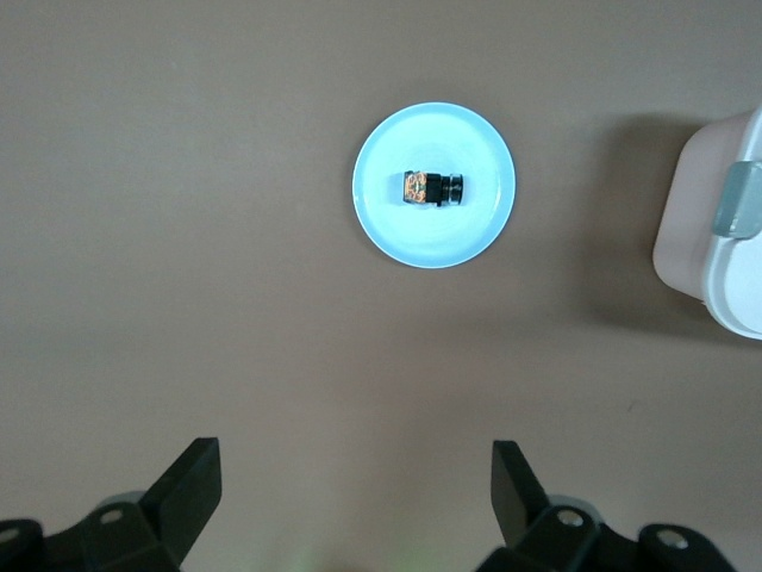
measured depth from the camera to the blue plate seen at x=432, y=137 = 52.8 cm
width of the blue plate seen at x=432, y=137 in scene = 18.7 cm
